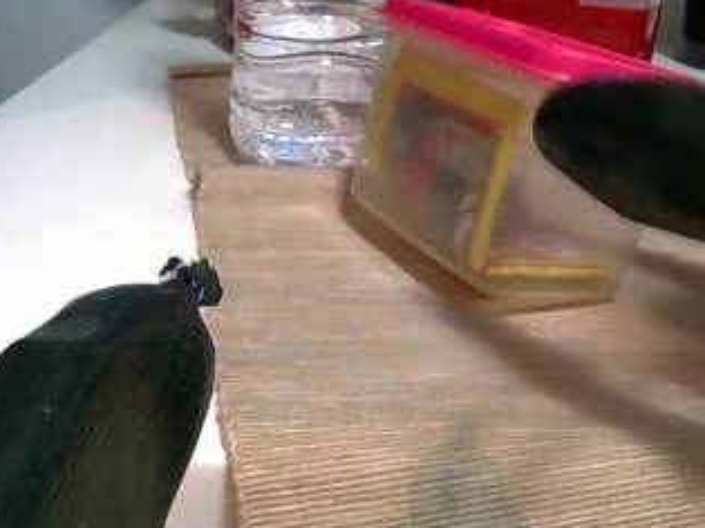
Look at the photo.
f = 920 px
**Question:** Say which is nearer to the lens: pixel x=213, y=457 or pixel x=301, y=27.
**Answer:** pixel x=213, y=457

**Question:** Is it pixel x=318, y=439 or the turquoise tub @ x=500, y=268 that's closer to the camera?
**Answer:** turquoise tub not found

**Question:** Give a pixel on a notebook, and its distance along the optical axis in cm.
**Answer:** not in the image

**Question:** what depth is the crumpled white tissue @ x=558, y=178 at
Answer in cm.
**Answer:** crumpled white tissue not visible

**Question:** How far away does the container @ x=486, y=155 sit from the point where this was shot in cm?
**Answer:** 23.2

